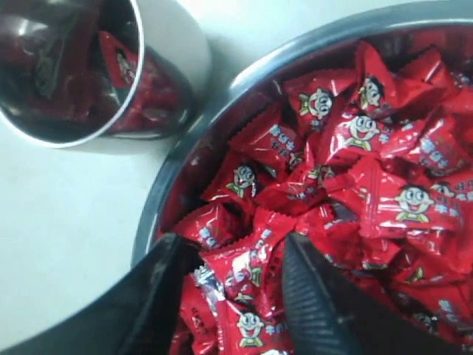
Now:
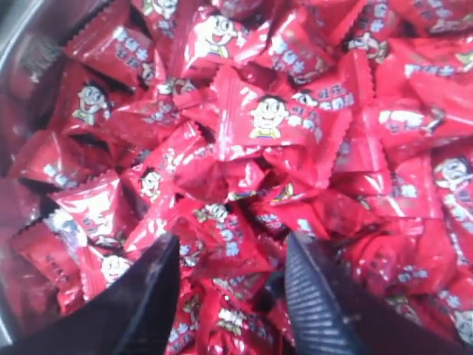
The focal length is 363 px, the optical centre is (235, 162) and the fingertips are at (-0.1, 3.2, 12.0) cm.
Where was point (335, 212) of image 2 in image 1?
out of view
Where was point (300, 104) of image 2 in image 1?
[439, 194]
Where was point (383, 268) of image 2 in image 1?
out of view
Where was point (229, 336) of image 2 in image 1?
out of view
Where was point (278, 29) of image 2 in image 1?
[427, 133]
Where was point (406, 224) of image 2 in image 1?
out of view
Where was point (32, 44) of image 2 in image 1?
[210, 138]
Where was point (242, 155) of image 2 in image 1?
[386, 235]
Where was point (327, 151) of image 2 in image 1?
[469, 240]
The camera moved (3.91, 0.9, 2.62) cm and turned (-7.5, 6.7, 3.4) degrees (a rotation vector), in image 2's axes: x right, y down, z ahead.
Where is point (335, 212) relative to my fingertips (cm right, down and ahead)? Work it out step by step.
Match in image 1: out of view, so can't triangulate
Estimated depth ≈ 11.9 cm
Right of the camera = (x - centre x) × depth / focal length = (335 - 235) × 11.9 / 363 = 3.3 cm
Down from the camera = (y - centre y) × depth / focal length = (212 - 162) × 11.9 / 363 = 1.6 cm
From the fingertips = (right, down, depth) - fingertips = (3.3, 1.6, 11.9) - (-0.1, 3.2, 12.0) = (3.4, -1.6, -0.1) cm
Would closing now pinch that exact spot? maybe
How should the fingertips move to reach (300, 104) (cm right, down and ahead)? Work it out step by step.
Match in image 1: (439, 194)
Lens distortion: small
Without the rotation = (439, 194) rotated by (7.5, -6.7, -3.4) degrees = (386, 136)
Parallax in x = 386 - 300 = 86 px
Pixels from centre = 386 - 235 = 151 px
Depth = (focal length × move right - pixels from centre × move ahead) / parallax = (363 × 3.91 - 151 × 2.62) / 86 = (1419.33 - 395.62) / 86 = 1023.71 / 86 = 11.9 cm
Right of the camera = (x - centre x) × depth / focal length = (300 - 235) × 11.9 / 363 = 2.1 cm
Down from the camera = (y - centre y) × depth / focal length = (104 - 162) × 11.9 / 363 = -1.9 cm
From the fingertips = (right, down, depth) - fingertips = (2.1, -1.9, 11.9) - (-0.1, 3.2, 12.0) = (2.2, -5.1, -0.1) cm
Would closing now pinch that exact spot? no
